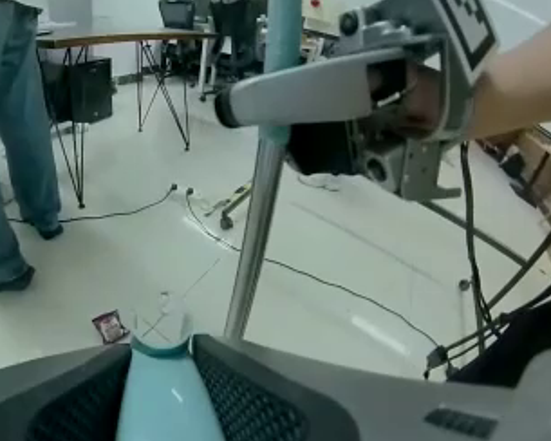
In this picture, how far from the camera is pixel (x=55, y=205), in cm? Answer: Approximately 77.9 centimetres.
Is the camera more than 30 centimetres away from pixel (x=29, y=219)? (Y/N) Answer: Y.
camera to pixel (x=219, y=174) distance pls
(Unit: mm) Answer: Approximately 1563 millimetres.
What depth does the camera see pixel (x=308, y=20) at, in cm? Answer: Maybe 91.2 centimetres.
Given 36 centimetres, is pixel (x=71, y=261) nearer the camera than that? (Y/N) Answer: N.
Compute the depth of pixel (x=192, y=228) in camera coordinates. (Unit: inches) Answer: Close to 45.3 inches.
